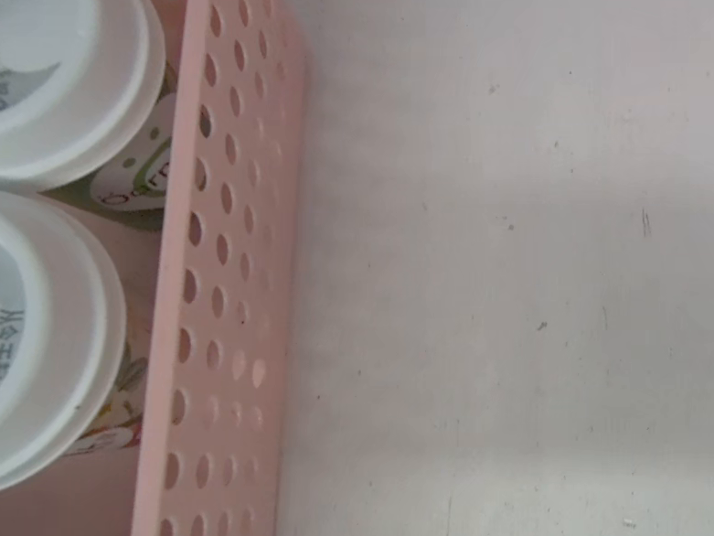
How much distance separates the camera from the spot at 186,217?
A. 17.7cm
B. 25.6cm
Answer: A
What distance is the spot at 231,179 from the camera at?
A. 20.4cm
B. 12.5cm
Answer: A
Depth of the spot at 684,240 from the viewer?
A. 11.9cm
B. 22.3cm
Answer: B
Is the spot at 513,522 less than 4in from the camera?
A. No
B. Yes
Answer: A
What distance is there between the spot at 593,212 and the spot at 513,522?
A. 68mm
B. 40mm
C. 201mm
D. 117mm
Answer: D
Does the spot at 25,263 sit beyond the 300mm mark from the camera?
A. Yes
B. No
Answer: B
